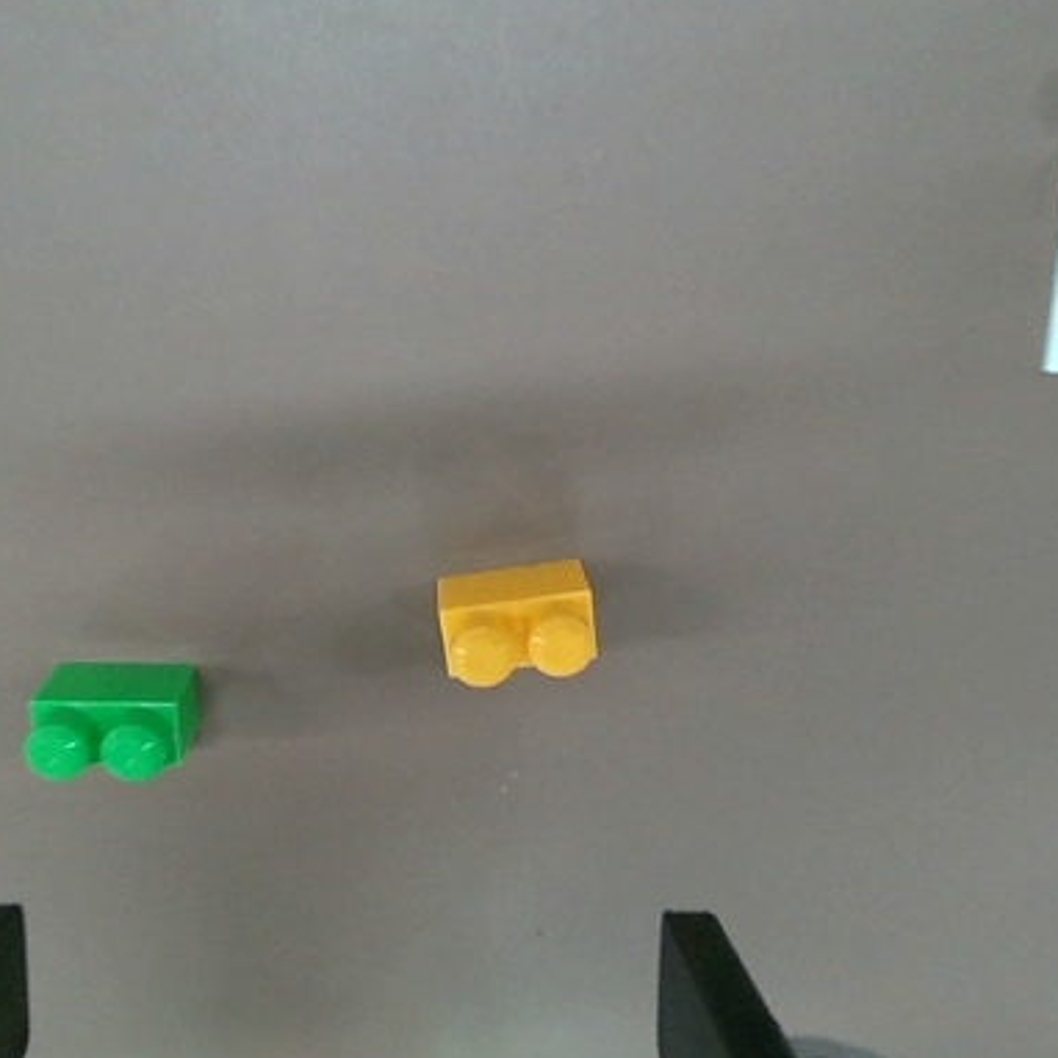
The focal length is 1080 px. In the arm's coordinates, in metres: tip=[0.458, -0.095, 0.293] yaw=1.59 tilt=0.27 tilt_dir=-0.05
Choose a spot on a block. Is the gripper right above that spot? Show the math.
Block: pixel (508, 619)
Spot straight below the gripper: (402, 423)
Gap right in the picture ≈ 0.042 m
Gap up in the picture ≈ -0.072 m
Picture right, in the arm's axes = (cos(yaw), sin(yaw)) = (cos(1.59), sin(1.59)) = (-0.019, 1.000)
Picture up, in the arm's axes = (-sin(yaw), cos(yaw)) = (-1.000, -0.019)
Move = gap right × picture right + gap up × picture up = 0.042 × (-0.019, 1.000) + (-0.072) × (-1.000, -0.019) = (0.071, 0.043) m
Target = tip + move = (0.458, -0.095) + (0.071, 0.043) = (0.529, -0.052) m
Length of the move = √(0.071² + 0.043²) = 0.083 m
Lined up (within 0.02 m)? 0.083 ≥ 0.02, so no
